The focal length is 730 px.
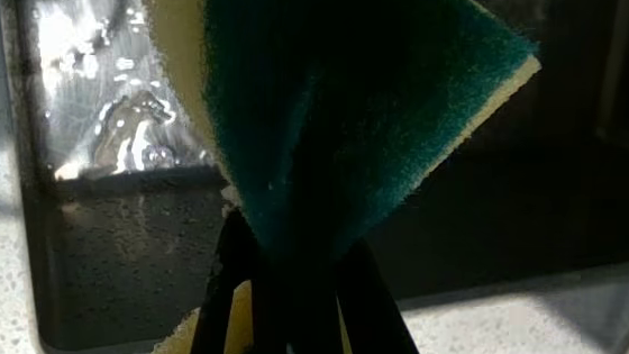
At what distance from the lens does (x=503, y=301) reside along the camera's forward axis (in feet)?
1.264

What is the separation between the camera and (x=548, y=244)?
45.3cm

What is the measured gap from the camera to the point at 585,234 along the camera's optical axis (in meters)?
0.472

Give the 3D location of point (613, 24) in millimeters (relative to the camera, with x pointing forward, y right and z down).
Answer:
(654, 244, -124)

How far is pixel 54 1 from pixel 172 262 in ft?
0.636

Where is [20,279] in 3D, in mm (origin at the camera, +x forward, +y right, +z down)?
(281, -119, 41)

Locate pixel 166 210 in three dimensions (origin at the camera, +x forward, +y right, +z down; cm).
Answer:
(47.3, -9.8, 2.2)

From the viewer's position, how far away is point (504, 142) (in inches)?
24.86

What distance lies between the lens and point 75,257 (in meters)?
0.399

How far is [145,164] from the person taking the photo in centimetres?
50.5

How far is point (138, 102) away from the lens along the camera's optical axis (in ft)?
1.636

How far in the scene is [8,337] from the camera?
285 mm

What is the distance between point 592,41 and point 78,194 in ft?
1.443

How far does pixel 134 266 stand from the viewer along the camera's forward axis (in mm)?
394

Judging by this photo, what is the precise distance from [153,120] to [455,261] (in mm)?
225
